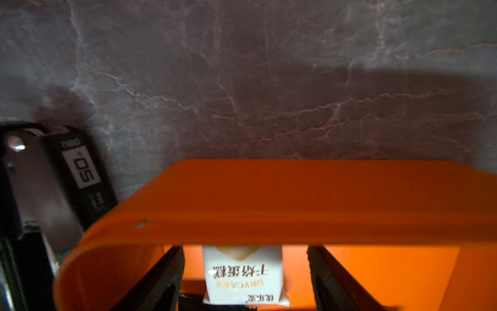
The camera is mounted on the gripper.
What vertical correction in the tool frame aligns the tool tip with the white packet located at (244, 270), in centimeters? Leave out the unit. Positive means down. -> +0.6
